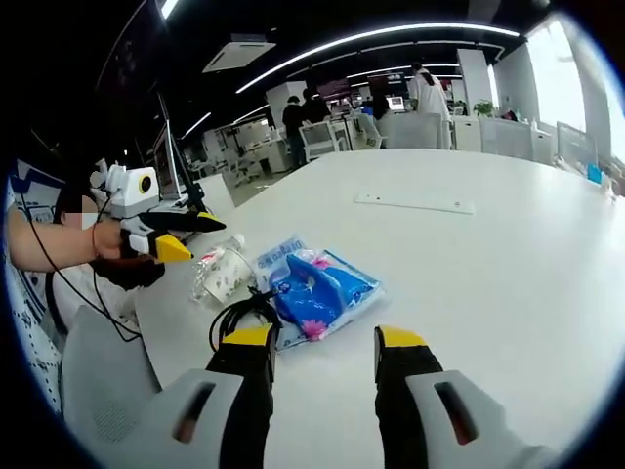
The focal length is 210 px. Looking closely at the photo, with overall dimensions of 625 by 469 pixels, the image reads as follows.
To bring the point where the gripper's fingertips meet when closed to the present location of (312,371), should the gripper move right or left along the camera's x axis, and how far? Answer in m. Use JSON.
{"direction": "left", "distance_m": 0.020}

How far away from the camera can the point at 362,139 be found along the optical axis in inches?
151.25

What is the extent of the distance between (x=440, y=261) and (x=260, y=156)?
4876mm

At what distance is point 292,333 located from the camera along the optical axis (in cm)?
23.9

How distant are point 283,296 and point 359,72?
5.89m

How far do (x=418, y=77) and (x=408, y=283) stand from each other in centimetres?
262.5

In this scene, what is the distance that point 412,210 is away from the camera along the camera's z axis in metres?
0.42

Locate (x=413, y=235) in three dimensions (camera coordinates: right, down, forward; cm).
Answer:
(16.8, -0.4, 34.8)

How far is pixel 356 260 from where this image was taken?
13.24 inches

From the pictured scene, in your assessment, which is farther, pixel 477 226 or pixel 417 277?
pixel 477 226

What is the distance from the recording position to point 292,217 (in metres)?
0.53

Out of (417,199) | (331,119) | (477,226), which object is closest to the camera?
(477,226)

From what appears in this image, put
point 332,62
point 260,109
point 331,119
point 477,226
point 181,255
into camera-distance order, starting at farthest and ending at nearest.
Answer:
point 260,109 > point 332,62 > point 331,119 > point 477,226 > point 181,255

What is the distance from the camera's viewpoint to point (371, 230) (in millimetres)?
397

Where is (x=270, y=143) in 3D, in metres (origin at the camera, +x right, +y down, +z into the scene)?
(-1.067, -2.034, 3.997)

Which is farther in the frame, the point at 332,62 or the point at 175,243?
the point at 332,62

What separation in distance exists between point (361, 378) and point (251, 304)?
0.19 metres

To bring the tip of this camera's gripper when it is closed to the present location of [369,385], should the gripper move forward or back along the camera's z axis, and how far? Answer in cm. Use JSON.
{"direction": "forward", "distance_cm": 4.1}

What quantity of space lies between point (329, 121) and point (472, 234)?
8.794ft

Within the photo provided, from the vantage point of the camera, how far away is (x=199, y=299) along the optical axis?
34.2 centimetres

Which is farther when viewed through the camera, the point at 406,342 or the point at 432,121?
the point at 432,121

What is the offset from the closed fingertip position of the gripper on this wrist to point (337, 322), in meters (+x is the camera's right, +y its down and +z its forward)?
(0.007, 0.037, 0.083)

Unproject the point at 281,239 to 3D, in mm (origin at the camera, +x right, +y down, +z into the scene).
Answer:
(-87, 4, 452)

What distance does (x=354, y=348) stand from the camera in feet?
0.69

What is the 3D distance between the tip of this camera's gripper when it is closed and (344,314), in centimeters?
8.7

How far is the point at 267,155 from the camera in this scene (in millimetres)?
4289
